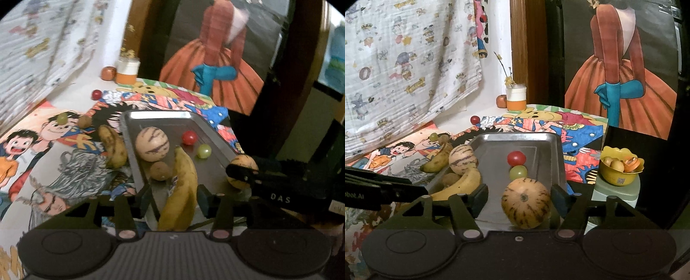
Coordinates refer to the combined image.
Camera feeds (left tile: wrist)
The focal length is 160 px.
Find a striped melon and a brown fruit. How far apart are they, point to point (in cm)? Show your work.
Striped melon: at (152, 143), depth: about 22.7 cm
Brown fruit: at (161, 171), depth: about 21.4 cm
Difference in the image plane: about 4.0 cm
Depth difference = 22.7 - 21.4 = 1.3 cm
Distance = sqrt(difference in the image plane^2 + depth difference^2) = sqrt(4.0^2 + 1.3^2) = 4.2 cm
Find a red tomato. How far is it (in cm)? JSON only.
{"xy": [189, 137], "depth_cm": 30.2}
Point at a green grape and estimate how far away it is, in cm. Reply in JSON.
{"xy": [204, 151], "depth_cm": 28.3}
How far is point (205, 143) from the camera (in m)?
0.336
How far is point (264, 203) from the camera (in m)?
0.083
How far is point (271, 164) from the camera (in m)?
0.213
